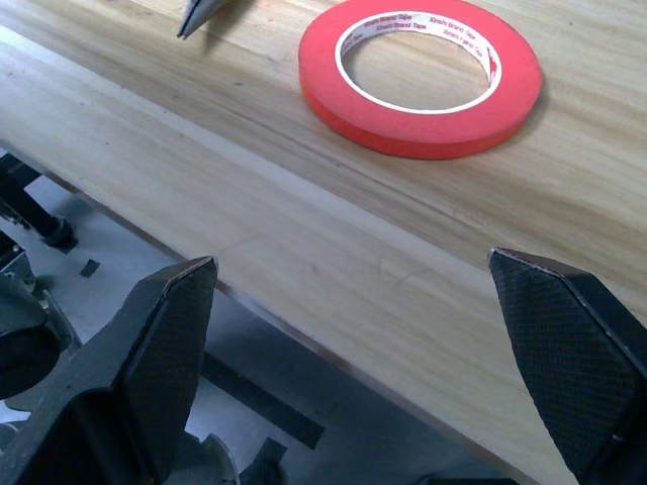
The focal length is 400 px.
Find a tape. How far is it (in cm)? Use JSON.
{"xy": [468, 128], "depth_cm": 17.2}
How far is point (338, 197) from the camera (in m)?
0.164
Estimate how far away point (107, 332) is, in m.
0.066
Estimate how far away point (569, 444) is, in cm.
7.1
